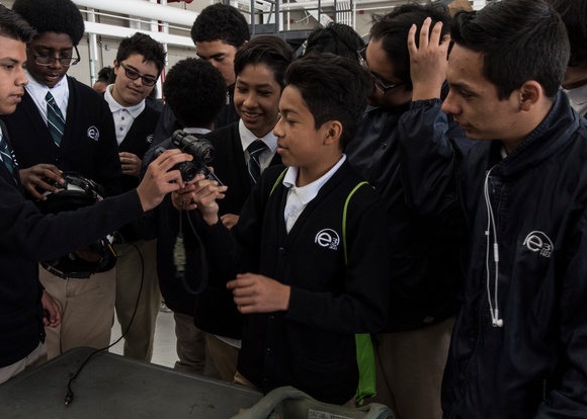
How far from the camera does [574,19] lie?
1.49m

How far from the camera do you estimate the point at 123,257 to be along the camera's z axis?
8.24 ft

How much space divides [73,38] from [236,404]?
153cm

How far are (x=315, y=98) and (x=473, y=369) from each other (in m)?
0.77

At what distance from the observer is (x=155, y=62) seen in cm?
277

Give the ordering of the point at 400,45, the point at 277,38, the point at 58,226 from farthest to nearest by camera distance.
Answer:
the point at 277,38, the point at 400,45, the point at 58,226

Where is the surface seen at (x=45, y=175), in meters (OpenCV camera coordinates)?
(-0.83, -0.11, 1.81)

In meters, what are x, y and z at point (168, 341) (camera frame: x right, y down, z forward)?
(-0.83, 0.87, 3.60)

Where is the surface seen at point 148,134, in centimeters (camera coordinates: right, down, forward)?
(-75, -38, 283)

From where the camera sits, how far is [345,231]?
4.78 feet

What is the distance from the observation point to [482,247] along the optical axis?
1.29 metres

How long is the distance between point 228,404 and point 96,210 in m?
0.60

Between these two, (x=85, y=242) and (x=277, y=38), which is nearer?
(x=85, y=242)

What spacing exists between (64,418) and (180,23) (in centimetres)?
686

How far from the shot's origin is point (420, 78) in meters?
1.57

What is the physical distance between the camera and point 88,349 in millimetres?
1684

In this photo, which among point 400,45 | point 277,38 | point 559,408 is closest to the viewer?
point 559,408

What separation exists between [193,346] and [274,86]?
4.04ft

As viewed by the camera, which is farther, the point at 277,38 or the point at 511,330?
the point at 277,38

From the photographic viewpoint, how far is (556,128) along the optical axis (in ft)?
3.91

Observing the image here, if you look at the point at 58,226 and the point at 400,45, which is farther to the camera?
the point at 400,45

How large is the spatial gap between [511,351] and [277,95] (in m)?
1.12

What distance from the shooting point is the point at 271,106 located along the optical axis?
1.92 meters
